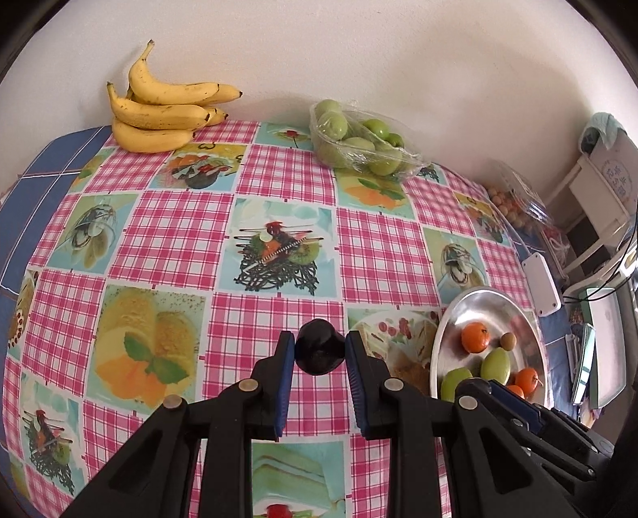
For this image, determine the depth of the spot at (x=129, y=266). Measure in centimeters. It's about 20.1 cm away.
Please tell me the depth of the spot at (x=368, y=179) as seen from the camera. Measure in centimeters. The camera is 36.2 cm from the spot at (x=368, y=179).
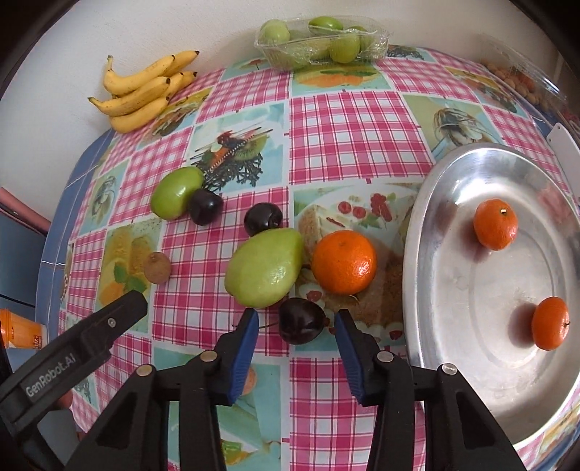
For this image, determine the depth of the spot at (x=233, y=114). Measure in centimeters. It's about 21.8 cm away.
Please tell me the depth of the spot at (x=442, y=239) as seen from the camera. Measure in centimeters. The camera is 12.8 cm from the spot at (x=442, y=239).
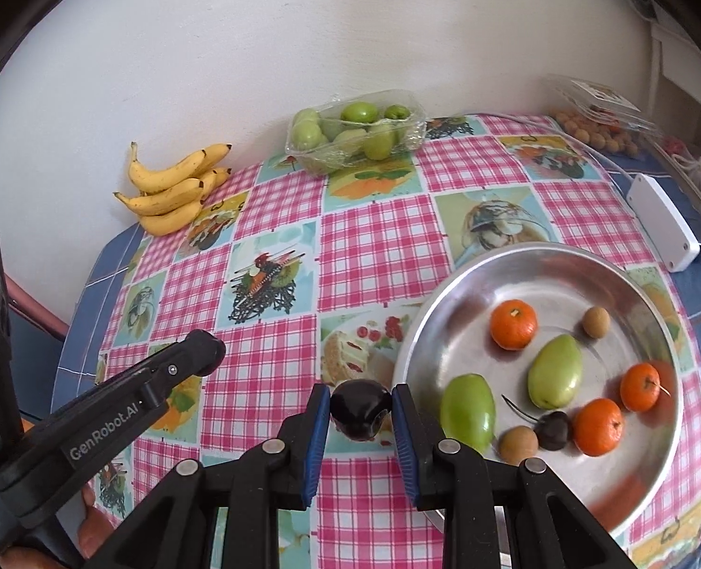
For this image, determine the depth of the spot at (x=602, y=369). Measure in centimeters. It's about 15.5 cm away.
Please tell me the depth of the spot at (x=461, y=285) as seen from the camera. Measure in centimeters. The camera is 20.2 cm from the spot at (x=461, y=285).
